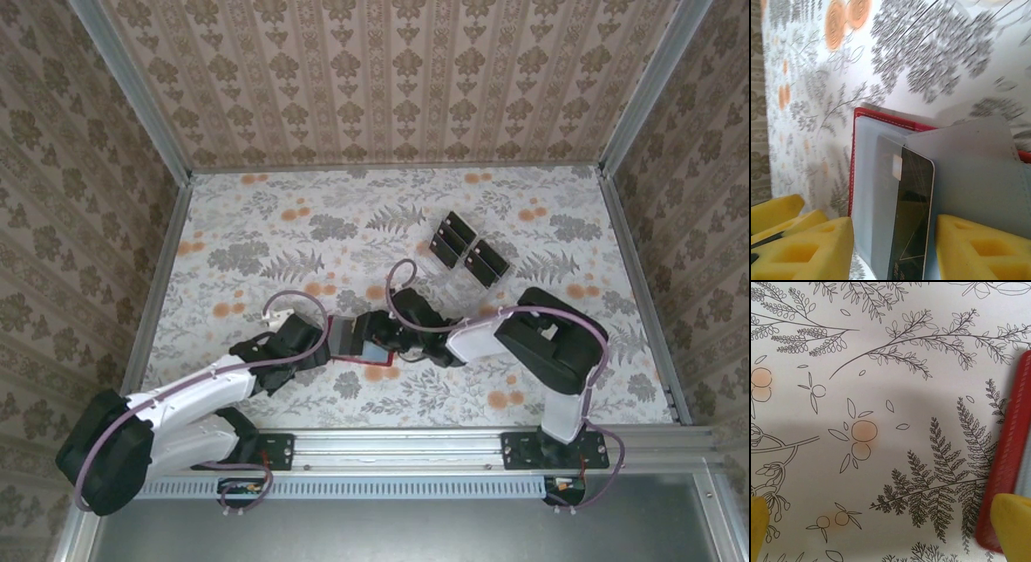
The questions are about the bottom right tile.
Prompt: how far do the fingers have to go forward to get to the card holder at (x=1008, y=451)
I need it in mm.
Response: 27

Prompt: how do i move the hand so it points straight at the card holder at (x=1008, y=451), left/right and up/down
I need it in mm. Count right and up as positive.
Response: (65, 9)

